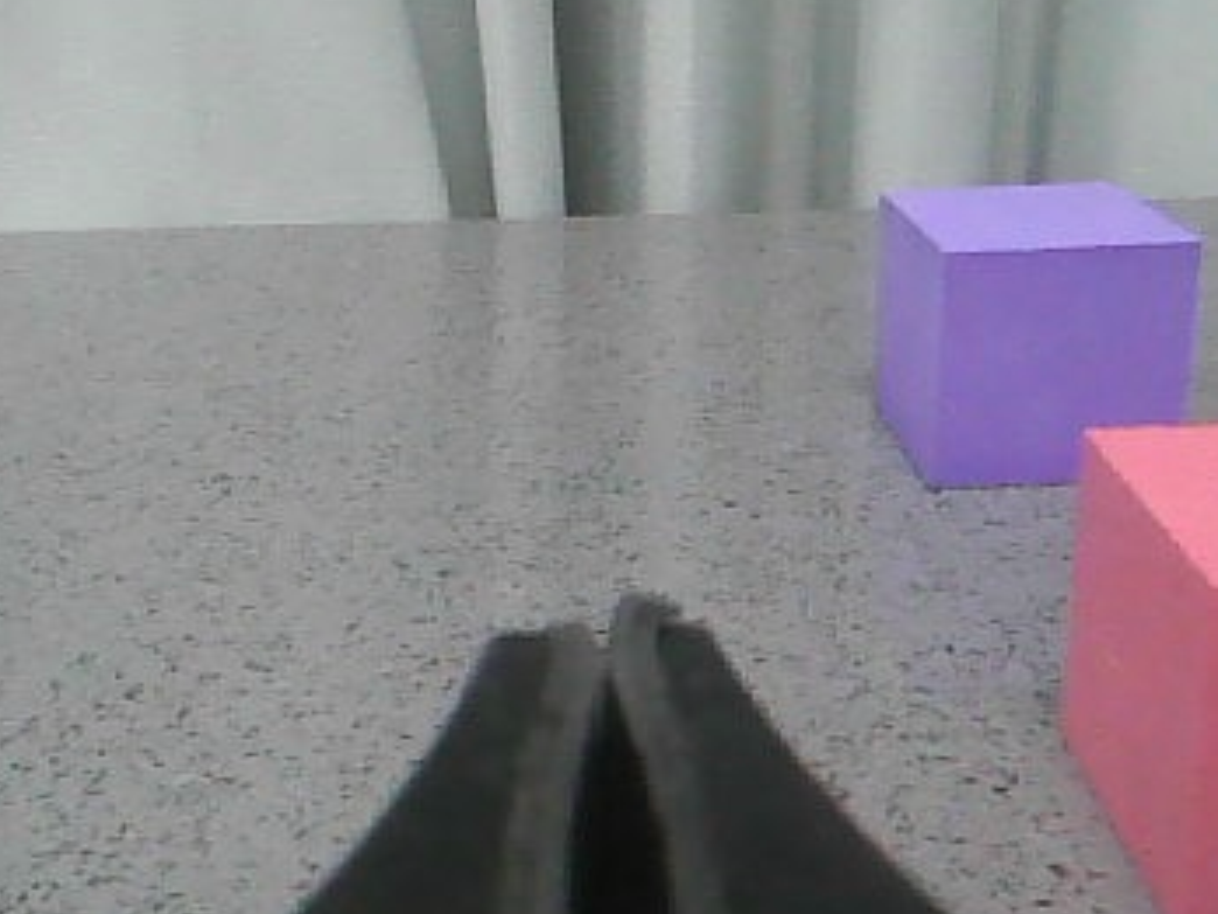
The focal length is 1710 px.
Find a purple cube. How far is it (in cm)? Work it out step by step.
Position in the image: (1037, 306)
Edges: (880, 334), (1191, 334)
Size in pixels = 1191 - 880 = 311 px
Real size ≈ 7.8 cm
Distance from the camera = focal length × real size / size in pixels = 1710 × 7.8 / 311 = 42.9 cm
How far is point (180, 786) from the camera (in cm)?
29.8
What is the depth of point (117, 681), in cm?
33.3
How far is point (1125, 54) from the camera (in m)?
0.677
